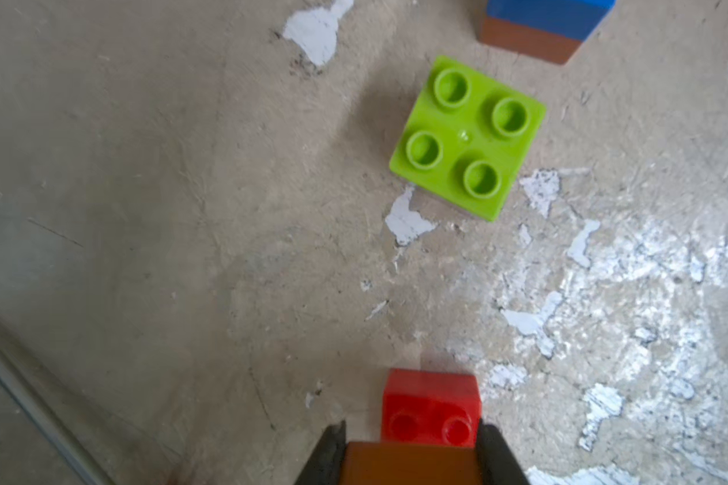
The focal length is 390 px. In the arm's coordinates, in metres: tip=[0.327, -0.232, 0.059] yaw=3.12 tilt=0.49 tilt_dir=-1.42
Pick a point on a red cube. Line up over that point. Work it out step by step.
Red cube: pixel (431, 401)
Where the gripper would land: (414, 447)
Offset right in the picture ≈ 0.003 m
Offset up in the picture ≈ 0.000 m
Picture right, in the arm's axes = (cos(yaw), sin(yaw)) = (cos(3.12), sin(3.12)) = (-1.000, 0.022)
Picture up, in the arm's axes = (-sin(yaw), cos(yaw)) = (-0.022, -1.000)
Move = offset right * picture right + offset up * picture up = 0.003 * (-1.000, 0.022) + 0.000 * (-0.022, -1.000) = (-0.003, 0.000) m
Goal = tip + move = (0.327, -0.232) + (-0.003, 0.000) = (0.324, -0.232) m
Length of the move = sqrt((-0.003)^2 + 0.000^2) = 0.003 m
Lined up before the move (within 0.02 m)? 0.003 < 0.02, so yes
